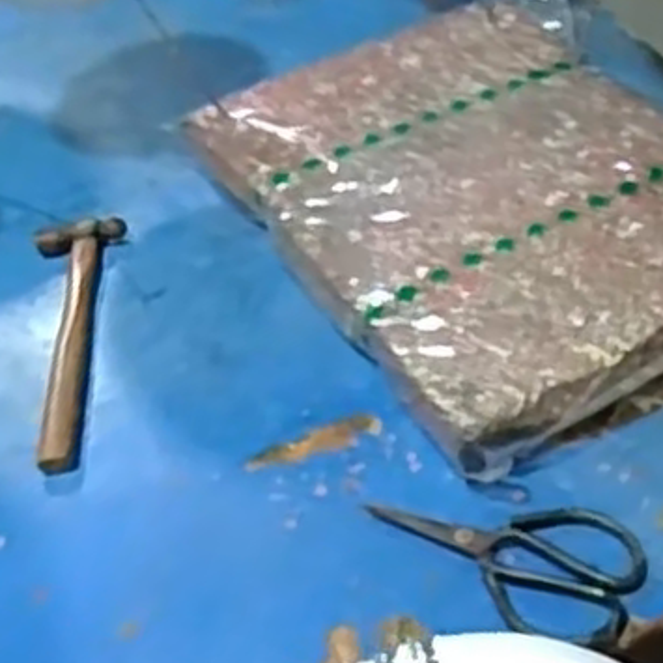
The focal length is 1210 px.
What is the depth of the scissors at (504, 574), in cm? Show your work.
Edge pixels: (367, 509), (648, 573)
Physical size across the line of sight ≈ 18.3 cm
Size in pixels = √((648 − 367)² + (573 − 509)²) = 288 px
Depth = focal length × physical size ÷ size in pixels = 1210 × 18.3 ÷ 288 = 76.9 cm
